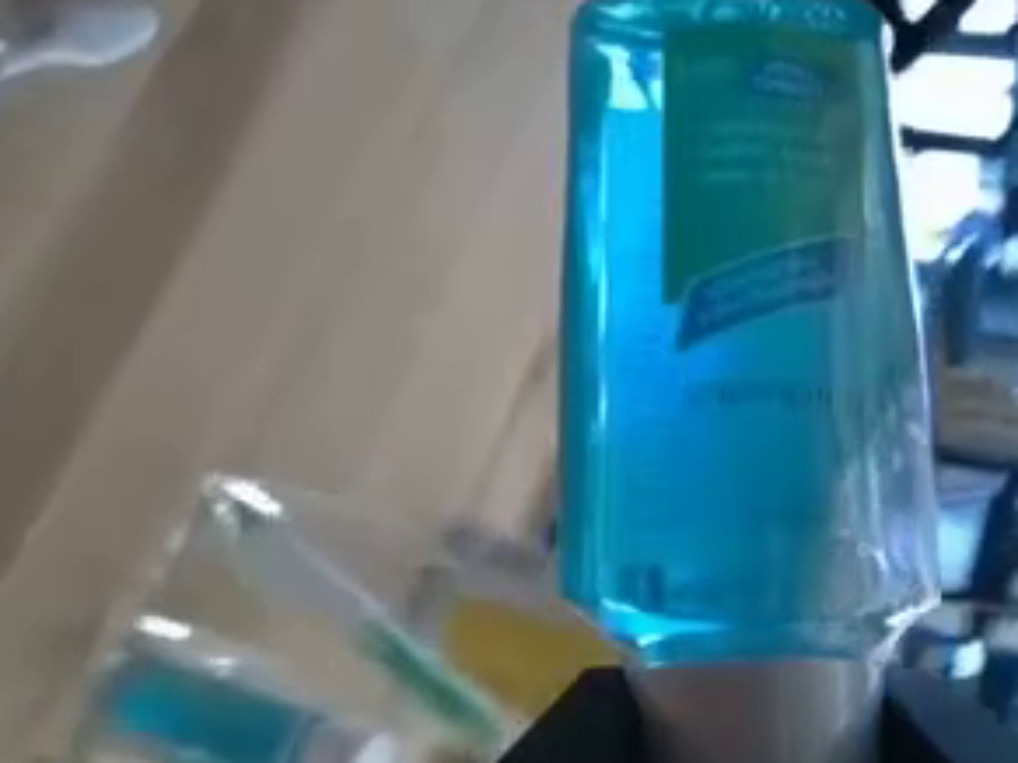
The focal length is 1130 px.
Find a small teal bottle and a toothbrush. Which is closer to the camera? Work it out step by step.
Small teal bottle: at (746, 379), depth: about 8.8 cm
Toothbrush: at (85, 36), depth: about 30.4 cm
Depths: 8.8 < 30.4
Closer to the camera: small teal bottle
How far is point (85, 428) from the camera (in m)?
0.34
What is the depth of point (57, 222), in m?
0.31
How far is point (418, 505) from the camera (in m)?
0.52
